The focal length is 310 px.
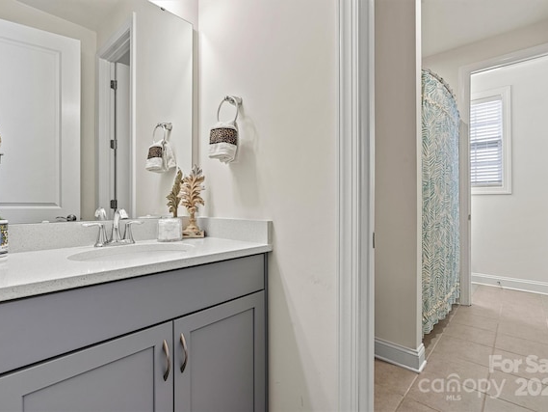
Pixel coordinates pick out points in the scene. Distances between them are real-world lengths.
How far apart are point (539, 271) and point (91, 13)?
446 centimetres

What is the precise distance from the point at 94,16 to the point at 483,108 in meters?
4.12

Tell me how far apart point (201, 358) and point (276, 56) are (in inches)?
48.2

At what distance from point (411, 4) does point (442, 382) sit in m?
2.18

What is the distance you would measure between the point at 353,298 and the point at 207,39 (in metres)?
1.51

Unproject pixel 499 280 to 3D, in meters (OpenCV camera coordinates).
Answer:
(2.65, 0.87, 3.62)

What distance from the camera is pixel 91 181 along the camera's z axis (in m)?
1.37

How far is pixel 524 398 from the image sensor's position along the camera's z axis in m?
1.60

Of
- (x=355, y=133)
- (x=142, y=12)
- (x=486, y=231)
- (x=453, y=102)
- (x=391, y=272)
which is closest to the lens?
(x=355, y=133)

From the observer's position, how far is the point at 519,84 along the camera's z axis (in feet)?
11.5

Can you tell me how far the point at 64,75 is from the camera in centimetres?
129

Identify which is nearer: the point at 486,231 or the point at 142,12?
the point at 142,12

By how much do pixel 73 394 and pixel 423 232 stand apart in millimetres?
2040

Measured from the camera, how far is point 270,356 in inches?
53.2

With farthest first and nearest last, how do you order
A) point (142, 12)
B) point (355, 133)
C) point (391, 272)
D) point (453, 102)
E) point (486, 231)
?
point (486, 231), point (453, 102), point (391, 272), point (142, 12), point (355, 133)

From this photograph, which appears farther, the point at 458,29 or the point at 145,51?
the point at 458,29

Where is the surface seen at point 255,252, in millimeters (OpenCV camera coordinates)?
(-74, 190, 1285)

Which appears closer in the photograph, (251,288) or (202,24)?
(251,288)

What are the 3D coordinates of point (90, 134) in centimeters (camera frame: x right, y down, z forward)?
(-79, -31, 136)

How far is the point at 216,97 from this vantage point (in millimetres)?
1649

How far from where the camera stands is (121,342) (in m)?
0.88

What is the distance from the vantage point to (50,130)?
4.11ft

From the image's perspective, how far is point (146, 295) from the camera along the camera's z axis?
3.11 ft
